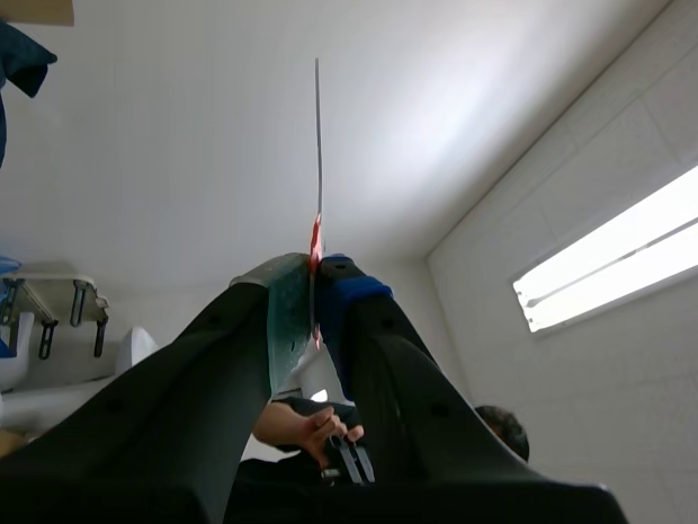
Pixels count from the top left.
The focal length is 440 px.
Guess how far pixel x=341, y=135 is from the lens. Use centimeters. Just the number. 153.9
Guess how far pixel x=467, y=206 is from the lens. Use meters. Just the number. 2.281
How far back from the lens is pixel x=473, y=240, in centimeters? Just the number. 234.9
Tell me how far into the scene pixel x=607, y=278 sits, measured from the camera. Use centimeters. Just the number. 159.2
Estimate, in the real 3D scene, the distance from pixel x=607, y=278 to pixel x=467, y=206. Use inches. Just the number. 33.1
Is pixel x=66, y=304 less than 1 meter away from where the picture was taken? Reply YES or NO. NO.
